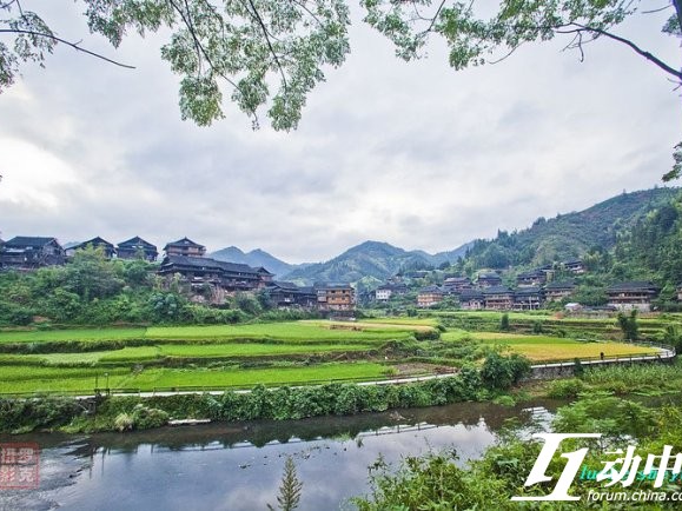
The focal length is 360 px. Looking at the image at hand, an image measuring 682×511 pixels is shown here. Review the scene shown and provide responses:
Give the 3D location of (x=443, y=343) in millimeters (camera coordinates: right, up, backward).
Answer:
(9426, -8060, -32749)

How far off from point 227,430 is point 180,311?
24.7 m

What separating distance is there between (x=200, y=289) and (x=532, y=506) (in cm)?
4644

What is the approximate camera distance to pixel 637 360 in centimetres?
2379

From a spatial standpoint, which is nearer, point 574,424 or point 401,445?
point 574,424

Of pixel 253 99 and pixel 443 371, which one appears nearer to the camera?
pixel 253 99

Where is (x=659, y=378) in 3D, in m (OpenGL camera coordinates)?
(19.91, -7.71, -21.83)

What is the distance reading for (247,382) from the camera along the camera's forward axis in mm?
19452

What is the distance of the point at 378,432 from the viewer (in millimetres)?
15351

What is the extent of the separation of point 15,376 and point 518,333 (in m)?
42.4

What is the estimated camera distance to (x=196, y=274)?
158 ft

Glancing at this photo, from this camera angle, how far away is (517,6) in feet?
17.4

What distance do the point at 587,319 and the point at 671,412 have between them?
153 ft

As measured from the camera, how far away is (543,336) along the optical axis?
123 ft

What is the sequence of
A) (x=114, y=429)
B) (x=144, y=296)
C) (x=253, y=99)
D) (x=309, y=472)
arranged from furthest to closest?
(x=144, y=296)
(x=114, y=429)
(x=309, y=472)
(x=253, y=99)

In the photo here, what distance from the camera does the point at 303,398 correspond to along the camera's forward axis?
56.3ft

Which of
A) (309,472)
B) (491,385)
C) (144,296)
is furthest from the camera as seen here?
(144,296)

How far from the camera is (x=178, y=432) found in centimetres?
1519

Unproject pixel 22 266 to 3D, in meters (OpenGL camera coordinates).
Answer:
(-39.63, -1.42, -46.66)

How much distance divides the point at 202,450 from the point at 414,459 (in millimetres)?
11542

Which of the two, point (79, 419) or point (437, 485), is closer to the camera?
point (437, 485)

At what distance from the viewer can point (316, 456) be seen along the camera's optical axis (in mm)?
13189

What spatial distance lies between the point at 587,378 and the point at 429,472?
22209 mm
